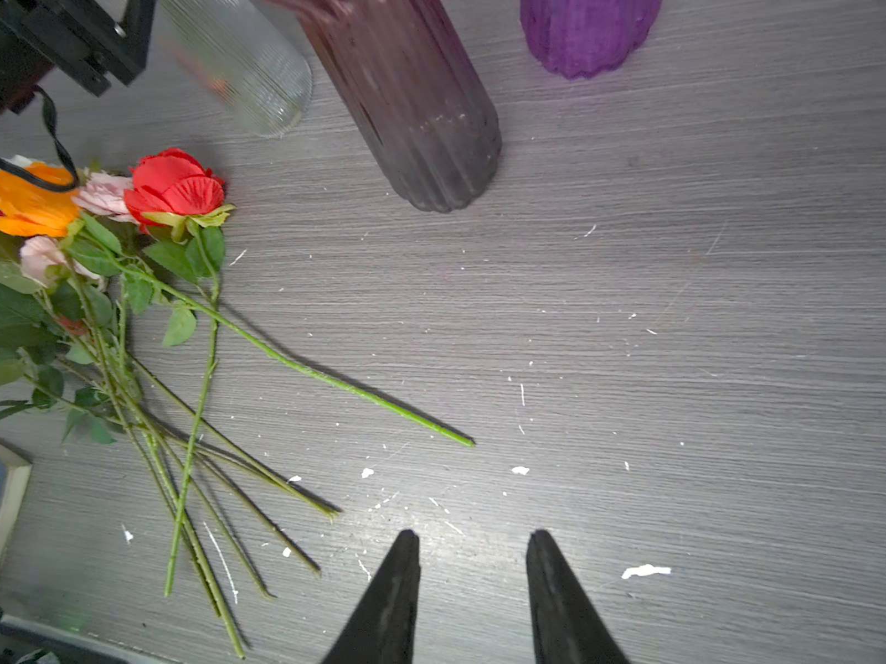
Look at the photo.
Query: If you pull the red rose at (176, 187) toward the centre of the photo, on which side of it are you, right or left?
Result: Right.
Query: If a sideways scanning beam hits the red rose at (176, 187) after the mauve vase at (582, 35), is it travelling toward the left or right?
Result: Left.
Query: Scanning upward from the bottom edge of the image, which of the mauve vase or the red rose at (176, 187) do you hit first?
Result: The red rose.
